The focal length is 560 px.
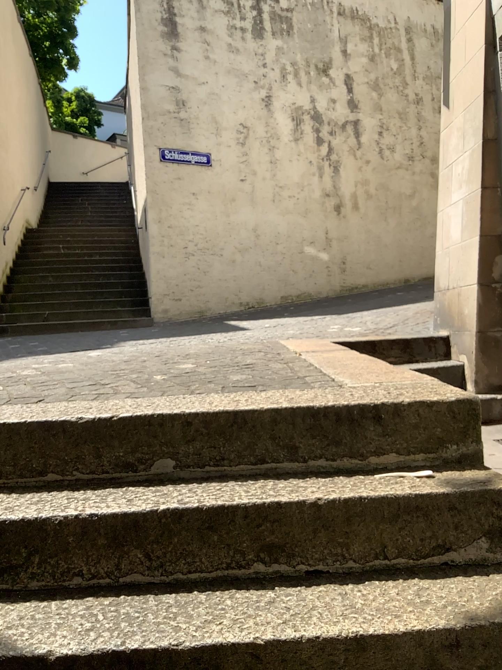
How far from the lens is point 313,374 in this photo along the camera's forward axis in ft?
7.08

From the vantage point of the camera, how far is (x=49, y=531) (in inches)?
53.4

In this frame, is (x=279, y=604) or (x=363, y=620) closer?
(x=363, y=620)

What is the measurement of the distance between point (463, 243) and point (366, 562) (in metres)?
2.87

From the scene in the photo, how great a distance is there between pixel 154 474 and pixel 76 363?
1214mm

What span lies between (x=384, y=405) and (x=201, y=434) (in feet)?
1.75

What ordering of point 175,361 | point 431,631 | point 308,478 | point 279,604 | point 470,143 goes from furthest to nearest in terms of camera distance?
point 470,143, point 175,361, point 308,478, point 279,604, point 431,631

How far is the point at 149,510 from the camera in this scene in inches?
54.0

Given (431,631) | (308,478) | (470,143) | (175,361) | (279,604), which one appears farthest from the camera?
(470,143)

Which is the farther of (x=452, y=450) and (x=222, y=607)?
(x=452, y=450)

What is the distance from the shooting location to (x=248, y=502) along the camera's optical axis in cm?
138

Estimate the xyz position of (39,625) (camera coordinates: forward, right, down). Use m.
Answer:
(1.19, -0.45, 0.62)

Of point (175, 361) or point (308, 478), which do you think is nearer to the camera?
point (308, 478)

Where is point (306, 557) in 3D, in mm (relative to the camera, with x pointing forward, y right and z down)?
(1381, 132, 550)

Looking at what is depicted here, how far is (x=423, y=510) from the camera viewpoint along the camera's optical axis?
138 centimetres

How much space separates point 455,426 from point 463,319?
2.27 metres

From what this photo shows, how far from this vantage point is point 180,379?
221 centimetres

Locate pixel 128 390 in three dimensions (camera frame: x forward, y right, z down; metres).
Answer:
(2.03, -0.45, 0.20)

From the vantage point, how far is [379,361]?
89.4 inches

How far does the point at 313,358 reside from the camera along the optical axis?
8.11ft

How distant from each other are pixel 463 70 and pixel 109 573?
3.61 metres

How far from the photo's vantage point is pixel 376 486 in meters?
1.44

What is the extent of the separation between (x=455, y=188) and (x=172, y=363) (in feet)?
7.72
